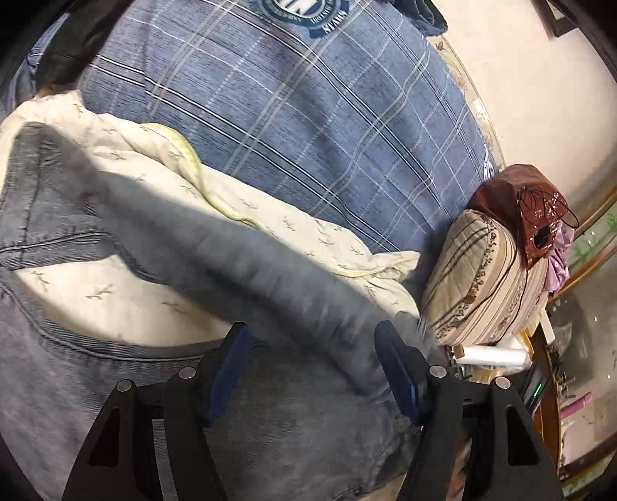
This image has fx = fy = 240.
the point at column 211, row 64 depth (from camera): 204mm
line length the point at column 264, row 54 to the point at column 356, row 61: 130mm
more remote of the point at column 428, row 231 and the point at column 356, row 61: The point at column 428, row 231
3D distance between the point at column 211, row 64 and the point at column 263, row 95: 84mm
closer one (the point at column 469, row 217, the point at column 263, row 95): The point at column 263, row 95
the point at column 453, row 310 depth (from camera): 426mm
